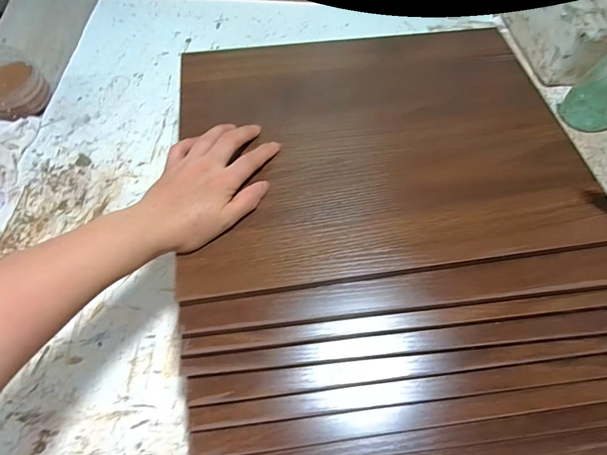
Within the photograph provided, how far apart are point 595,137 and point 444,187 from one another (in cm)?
41.7

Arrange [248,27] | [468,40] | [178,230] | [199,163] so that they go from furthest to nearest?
[248,27] → [468,40] → [199,163] → [178,230]

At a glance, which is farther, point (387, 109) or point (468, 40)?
point (468, 40)

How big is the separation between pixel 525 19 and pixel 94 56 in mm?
785

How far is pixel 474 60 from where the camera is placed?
1.505ft

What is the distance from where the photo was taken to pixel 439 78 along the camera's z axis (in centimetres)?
44.2

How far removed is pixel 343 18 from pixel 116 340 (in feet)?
2.25

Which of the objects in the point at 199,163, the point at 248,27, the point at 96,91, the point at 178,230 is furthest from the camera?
the point at 248,27

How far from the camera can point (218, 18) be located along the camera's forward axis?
0.71 meters

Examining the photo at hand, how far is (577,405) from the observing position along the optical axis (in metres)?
0.35

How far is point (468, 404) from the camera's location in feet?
1.14

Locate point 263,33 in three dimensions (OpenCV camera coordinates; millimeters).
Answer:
(-76, -371, 699)

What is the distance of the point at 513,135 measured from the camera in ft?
1.28

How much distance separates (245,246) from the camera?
1.096 ft

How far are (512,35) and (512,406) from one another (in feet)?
2.22

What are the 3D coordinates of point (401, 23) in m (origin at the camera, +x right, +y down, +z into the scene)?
(0.195, -0.407, 0.720)

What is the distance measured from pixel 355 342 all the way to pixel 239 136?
231mm

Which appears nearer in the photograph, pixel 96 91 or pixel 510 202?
pixel 510 202

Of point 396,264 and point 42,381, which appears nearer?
point 396,264

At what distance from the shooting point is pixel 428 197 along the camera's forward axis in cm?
36.1

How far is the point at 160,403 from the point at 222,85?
36.4 cm

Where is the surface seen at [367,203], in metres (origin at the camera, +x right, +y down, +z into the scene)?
(0.063, -0.023, 0.357)

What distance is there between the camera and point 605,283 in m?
0.34
